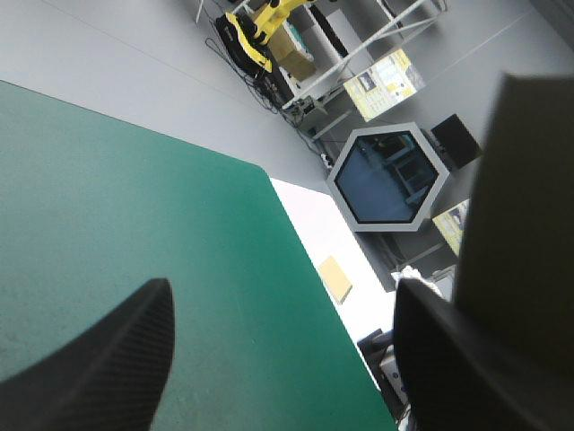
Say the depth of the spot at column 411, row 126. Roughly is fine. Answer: ~14 feet.
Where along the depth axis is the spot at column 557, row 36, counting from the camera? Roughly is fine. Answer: ~14 feet.
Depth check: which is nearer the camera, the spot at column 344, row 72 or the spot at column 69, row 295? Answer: The spot at column 69, row 295.
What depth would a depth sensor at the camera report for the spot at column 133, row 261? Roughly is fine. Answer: ~2 feet.
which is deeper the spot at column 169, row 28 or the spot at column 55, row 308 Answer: The spot at column 169, row 28.
